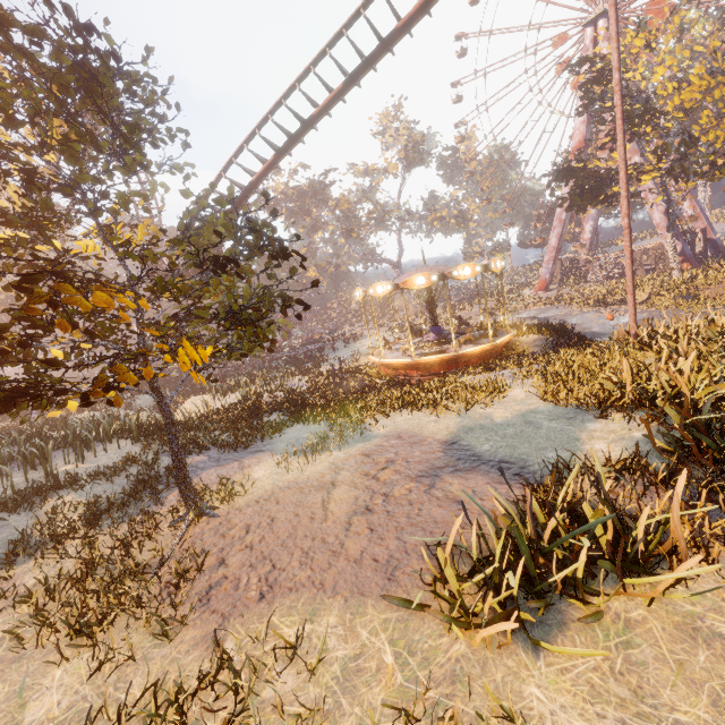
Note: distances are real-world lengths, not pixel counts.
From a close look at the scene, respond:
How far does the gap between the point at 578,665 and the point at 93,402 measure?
5.78 metres

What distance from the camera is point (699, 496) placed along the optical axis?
4773mm

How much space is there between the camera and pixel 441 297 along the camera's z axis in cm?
6500

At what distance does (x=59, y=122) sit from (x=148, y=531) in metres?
6.61

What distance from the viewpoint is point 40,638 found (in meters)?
4.56

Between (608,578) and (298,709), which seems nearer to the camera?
(298,709)

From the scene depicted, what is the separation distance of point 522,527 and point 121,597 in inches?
220

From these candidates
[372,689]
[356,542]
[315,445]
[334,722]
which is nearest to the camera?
[334,722]

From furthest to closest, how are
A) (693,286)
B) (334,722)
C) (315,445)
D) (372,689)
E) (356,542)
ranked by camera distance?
(693,286), (315,445), (356,542), (372,689), (334,722)

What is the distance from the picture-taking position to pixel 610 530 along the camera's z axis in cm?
400

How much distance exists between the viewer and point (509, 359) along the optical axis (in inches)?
609

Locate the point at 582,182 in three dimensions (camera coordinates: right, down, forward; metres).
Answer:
(17.58, -14.33, 28.92)

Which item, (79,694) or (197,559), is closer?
(79,694)

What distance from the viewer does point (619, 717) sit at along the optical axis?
112 inches

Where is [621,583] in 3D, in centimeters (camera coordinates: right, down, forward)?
(262, 224, 367)

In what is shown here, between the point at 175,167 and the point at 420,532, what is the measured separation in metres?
7.13

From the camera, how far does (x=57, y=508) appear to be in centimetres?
775

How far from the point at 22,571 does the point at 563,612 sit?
8.02 meters

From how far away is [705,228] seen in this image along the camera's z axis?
122ft

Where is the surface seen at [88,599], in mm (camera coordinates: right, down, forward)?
(-3709, 3217, 4914)

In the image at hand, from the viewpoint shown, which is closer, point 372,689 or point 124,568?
point 372,689

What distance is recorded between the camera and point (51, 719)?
352cm

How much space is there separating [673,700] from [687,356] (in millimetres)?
9152
